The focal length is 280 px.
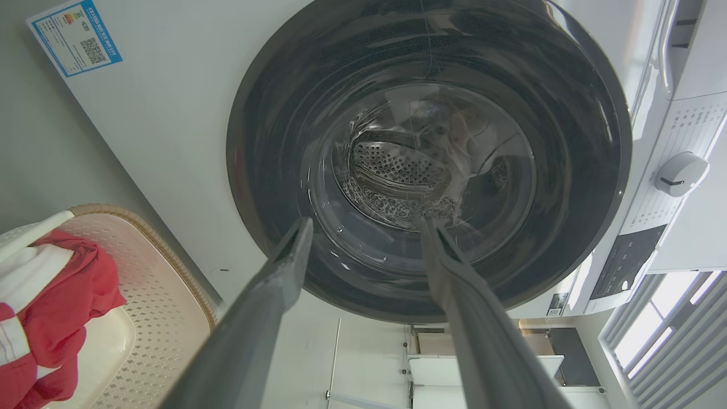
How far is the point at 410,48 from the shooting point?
11.38 inches

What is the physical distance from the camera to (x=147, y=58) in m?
0.334

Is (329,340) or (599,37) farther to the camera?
(329,340)

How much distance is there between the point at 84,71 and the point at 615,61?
63.6cm

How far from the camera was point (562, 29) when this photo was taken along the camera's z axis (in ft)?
0.821

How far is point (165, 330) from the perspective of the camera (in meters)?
0.452

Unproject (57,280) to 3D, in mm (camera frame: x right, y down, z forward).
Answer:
(-337, 70, 286)

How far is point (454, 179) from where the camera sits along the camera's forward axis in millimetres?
416

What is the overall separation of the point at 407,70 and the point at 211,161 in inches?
12.76

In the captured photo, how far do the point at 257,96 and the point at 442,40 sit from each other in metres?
0.223

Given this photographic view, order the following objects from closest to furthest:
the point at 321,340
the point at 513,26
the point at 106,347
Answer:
1. the point at 513,26
2. the point at 106,347
3. the point at 321,340

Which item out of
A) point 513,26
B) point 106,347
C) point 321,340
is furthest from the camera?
point 321,340

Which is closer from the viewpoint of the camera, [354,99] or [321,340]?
[354,99]

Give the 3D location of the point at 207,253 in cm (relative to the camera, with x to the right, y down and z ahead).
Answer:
(-32.5, 7.6, 57.0)

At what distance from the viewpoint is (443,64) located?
0.295 m

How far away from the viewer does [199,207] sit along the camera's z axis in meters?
0.492

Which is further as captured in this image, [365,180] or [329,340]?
[329,340]

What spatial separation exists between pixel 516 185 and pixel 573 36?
0.181 m

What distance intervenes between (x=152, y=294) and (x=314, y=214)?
12.04 inches

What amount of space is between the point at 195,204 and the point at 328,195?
0.824ft

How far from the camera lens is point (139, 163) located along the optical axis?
0.434 m

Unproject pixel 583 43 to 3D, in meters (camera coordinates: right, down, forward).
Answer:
(0.210, -0.167, 0.254)

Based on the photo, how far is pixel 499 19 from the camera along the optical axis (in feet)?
0.835
